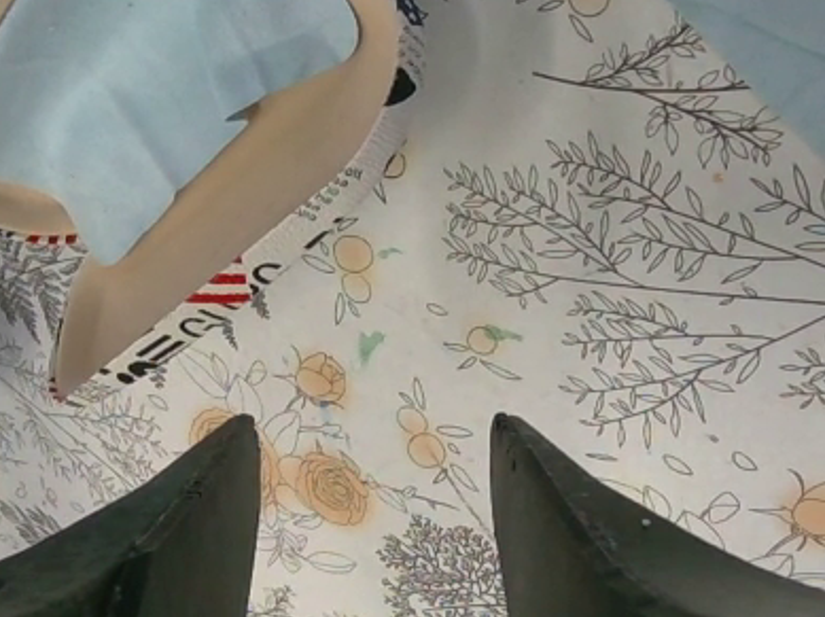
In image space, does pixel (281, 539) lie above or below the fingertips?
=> Below.
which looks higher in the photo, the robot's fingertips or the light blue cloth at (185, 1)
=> The light blue cloth at (185, 1).
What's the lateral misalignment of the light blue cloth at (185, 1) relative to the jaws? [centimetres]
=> 4.6 cm to the left.
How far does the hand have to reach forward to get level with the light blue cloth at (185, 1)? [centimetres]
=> 11.4 cm.
